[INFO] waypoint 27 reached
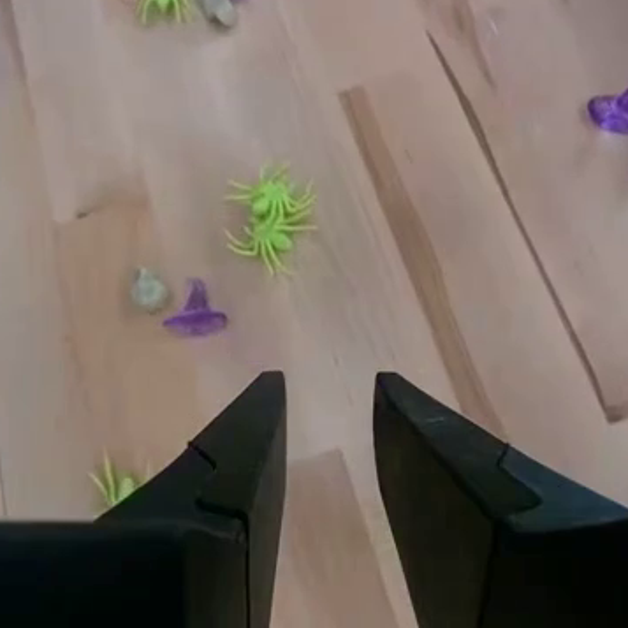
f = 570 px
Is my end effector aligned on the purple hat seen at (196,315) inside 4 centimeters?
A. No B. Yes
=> A.
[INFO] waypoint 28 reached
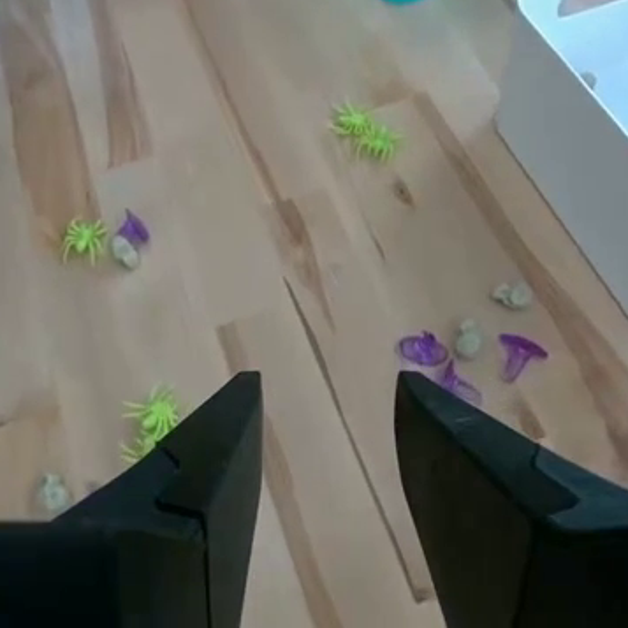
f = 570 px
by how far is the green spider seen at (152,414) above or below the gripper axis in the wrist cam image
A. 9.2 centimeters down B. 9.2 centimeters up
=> A.
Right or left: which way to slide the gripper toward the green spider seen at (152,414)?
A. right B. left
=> B.
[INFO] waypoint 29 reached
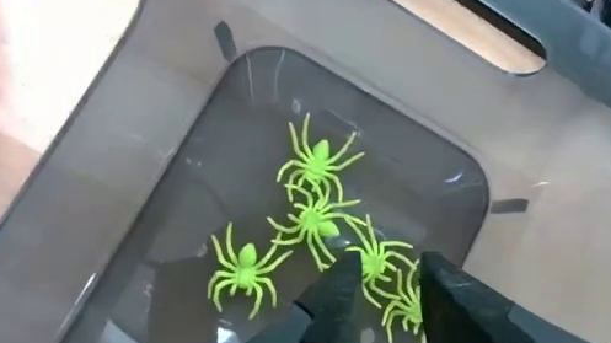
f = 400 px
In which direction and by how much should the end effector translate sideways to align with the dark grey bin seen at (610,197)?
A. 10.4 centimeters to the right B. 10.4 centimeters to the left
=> A.
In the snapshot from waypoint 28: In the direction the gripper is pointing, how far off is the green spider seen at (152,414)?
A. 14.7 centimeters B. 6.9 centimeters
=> A.
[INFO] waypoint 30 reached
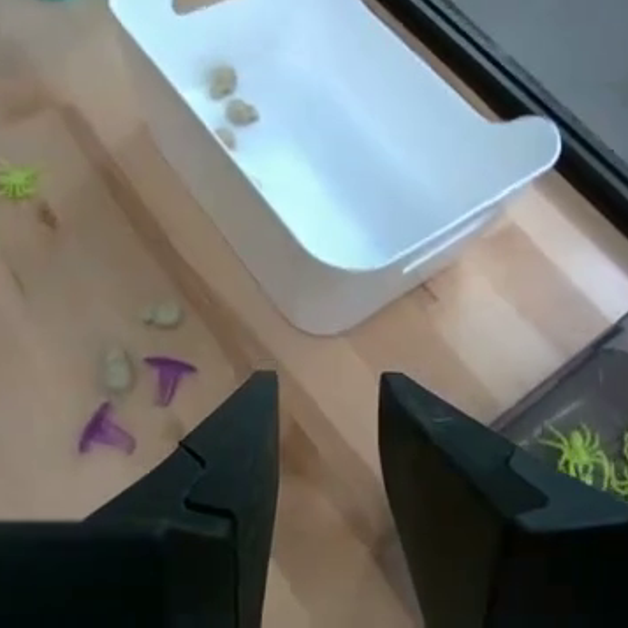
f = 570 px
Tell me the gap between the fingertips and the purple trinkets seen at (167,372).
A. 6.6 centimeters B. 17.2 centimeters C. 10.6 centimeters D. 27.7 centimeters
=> B.
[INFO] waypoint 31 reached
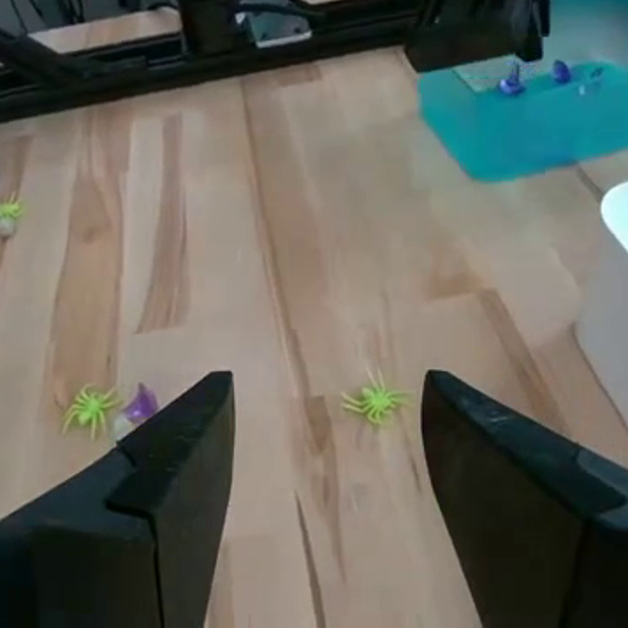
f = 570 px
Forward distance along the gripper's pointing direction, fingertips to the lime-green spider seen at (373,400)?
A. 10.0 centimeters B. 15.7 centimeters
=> B.
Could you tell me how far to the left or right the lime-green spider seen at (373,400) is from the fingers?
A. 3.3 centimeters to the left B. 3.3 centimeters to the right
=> B.
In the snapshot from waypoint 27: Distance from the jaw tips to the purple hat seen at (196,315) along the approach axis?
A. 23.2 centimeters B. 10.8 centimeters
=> B.
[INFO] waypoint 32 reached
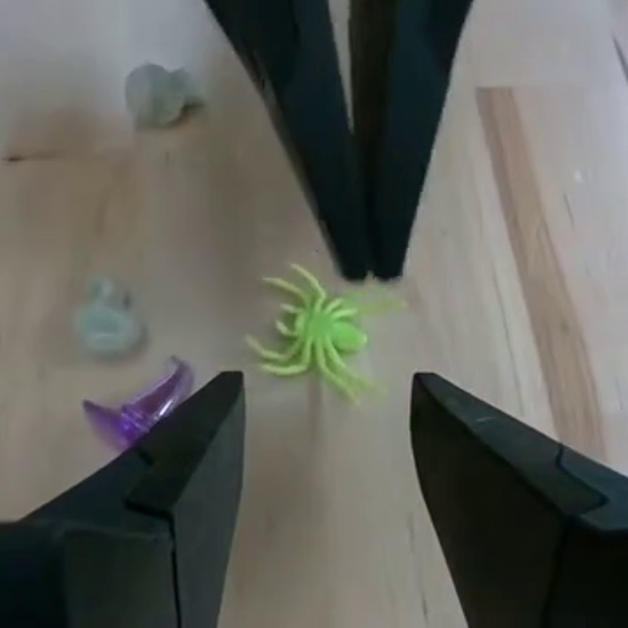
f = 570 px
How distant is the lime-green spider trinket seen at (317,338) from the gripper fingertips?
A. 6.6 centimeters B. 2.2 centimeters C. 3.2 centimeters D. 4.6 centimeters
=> B.
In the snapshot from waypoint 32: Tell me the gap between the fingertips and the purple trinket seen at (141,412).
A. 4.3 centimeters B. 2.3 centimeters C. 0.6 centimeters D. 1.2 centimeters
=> A.
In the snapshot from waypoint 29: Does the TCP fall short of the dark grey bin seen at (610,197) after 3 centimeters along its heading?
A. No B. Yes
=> B.
